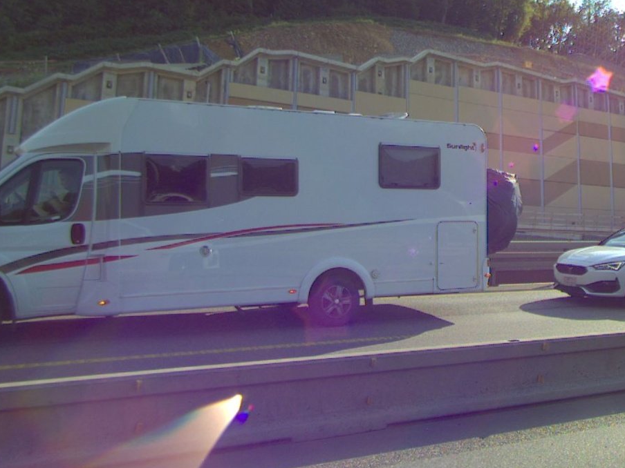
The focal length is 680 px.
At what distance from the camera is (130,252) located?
828 cm

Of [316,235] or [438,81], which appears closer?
[316,235]

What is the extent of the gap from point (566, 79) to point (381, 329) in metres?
63.1

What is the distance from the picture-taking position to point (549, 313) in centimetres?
954

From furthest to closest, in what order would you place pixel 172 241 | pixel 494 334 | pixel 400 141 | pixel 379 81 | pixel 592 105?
pixel 592 105
pixel 379 81
pixel 400 141
pixel 172 241
pixel 494 334

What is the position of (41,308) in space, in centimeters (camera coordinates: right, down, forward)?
(-286, 77, 813)

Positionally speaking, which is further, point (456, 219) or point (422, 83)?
point (422, 83)

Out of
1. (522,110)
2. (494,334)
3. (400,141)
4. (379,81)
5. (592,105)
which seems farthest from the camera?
(592,105)

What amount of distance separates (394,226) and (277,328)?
204 centimetres

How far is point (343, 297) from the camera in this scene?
9137mm

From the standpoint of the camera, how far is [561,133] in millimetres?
63059

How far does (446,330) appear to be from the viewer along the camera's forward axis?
27.6 feet

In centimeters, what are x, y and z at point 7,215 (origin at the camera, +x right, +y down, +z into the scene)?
(-317, -20, 805)

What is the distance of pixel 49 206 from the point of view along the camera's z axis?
8.09 m

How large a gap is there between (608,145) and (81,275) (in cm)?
6729

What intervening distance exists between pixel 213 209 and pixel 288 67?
4510cm

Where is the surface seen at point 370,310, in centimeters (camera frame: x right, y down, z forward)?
(85, 107, 991)

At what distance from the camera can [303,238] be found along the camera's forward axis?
351 inches

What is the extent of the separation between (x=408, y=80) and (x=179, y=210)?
166 feet

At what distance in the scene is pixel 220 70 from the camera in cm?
5004

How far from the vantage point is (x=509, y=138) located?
6020 centimetres

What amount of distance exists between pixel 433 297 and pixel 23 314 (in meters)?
6.01

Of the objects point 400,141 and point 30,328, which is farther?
point 400,141
